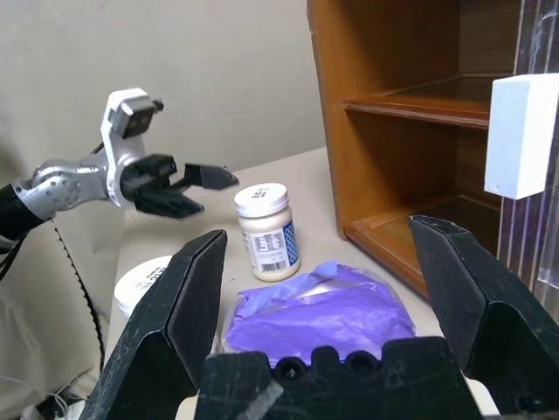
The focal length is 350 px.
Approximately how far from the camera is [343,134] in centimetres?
35.9

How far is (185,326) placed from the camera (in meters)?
0.07

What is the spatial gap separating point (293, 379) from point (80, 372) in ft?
4.18

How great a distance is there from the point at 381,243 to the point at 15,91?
92.2 centimetres

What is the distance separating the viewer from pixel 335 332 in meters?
0.22

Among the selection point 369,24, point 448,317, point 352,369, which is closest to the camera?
point 352,369

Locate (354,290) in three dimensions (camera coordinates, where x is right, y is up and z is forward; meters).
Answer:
(0.054, -0.058, 0.242)

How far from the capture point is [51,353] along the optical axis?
96.6cm

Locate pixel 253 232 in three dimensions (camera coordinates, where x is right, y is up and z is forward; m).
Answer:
(-0.024, -0.024, 0.337)

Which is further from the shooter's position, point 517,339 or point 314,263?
point 314,263

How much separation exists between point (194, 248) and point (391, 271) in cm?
28.8

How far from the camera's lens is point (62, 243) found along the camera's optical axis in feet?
3.06

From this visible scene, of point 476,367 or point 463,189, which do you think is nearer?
point 476,367

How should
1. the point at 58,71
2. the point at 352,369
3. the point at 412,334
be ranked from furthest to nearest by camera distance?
the point at 58,71 > the point at 412,334 > the point at 352,369

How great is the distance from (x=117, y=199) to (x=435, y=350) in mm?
390

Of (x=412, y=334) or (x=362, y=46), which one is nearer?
(x=412, y=334)

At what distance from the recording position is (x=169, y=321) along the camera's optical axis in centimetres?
6.8

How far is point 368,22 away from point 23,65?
0.84 metres

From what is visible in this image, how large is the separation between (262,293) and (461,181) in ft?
0.99

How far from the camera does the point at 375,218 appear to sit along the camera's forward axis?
1.324 ft

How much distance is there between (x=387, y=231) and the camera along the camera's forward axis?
382 mm

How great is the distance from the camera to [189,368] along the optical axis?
0.07 m

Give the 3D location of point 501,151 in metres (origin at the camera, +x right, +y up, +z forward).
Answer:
(0.109, 0.027, 0.166)
